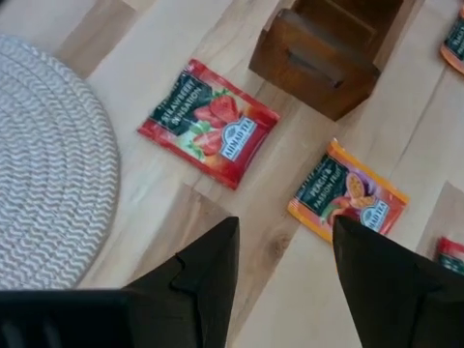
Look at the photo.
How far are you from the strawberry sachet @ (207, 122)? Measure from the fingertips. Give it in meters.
0.127 meters.
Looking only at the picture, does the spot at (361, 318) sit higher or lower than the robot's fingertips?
Lower.
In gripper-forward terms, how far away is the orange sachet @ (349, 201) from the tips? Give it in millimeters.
111 millimeters.
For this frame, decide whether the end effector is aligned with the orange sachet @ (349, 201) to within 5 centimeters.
No.
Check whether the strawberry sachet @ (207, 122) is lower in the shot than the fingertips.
No.
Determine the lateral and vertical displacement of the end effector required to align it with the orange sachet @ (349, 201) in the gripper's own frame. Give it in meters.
0.054 meters to the right, 0.039 meters down.
